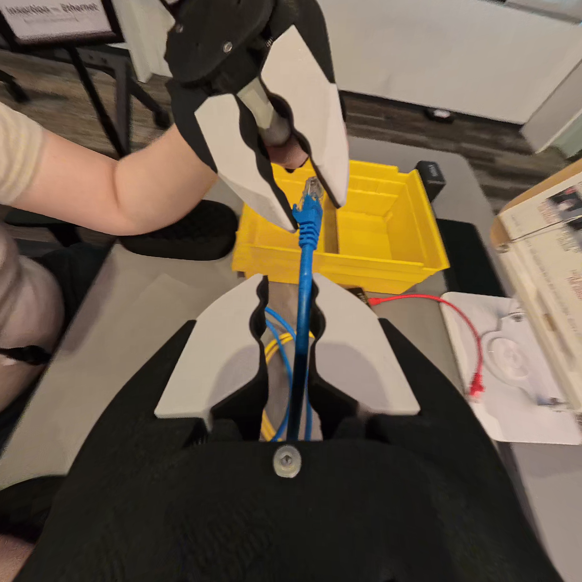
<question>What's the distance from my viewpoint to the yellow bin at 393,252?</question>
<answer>452 mm</answer>
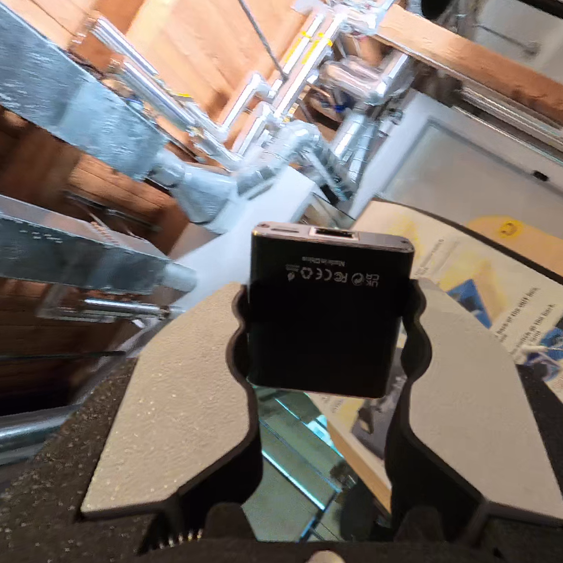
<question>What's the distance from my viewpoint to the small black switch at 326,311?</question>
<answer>125 mm</answer>
